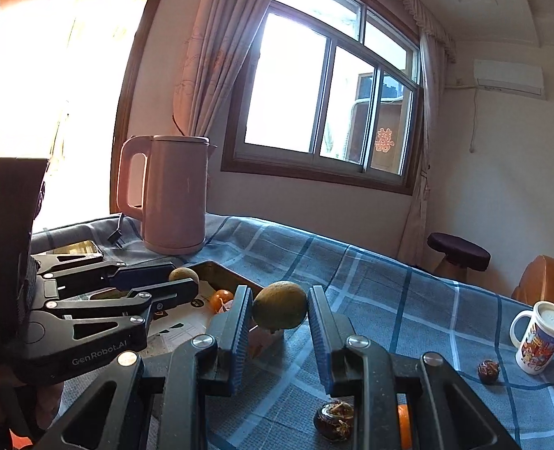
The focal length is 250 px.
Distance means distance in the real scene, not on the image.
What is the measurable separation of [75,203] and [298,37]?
1.593 m

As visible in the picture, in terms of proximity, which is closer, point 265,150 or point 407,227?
point 265,150

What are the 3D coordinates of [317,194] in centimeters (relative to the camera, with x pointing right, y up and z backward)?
(25.8, 19.4, -159.2)

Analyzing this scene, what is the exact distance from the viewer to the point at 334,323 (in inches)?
3.56

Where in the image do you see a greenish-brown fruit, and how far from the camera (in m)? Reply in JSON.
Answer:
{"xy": [280, 305], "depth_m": 0.116}

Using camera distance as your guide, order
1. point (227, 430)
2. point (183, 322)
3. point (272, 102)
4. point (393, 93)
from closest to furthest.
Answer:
1. point (227, 430)
2. point (183, 322)
3. point (272, 102)
4. point (393, 93)

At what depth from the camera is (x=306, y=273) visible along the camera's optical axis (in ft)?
1.439

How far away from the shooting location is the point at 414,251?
2211mm

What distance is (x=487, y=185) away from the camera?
1.715 metres

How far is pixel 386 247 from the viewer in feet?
7.259

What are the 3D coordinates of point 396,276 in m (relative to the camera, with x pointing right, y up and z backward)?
(0.215, -0.092, -0.412)

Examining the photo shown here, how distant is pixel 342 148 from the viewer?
1.743 meters

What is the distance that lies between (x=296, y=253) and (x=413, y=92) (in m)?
2.283

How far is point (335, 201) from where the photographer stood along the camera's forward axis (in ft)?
5.565

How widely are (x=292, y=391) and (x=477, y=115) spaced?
108.13 inches

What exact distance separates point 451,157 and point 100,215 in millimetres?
2871

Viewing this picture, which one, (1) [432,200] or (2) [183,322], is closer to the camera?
(2) [183,322]

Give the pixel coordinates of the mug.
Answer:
(542,337)

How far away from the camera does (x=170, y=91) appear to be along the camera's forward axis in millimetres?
965
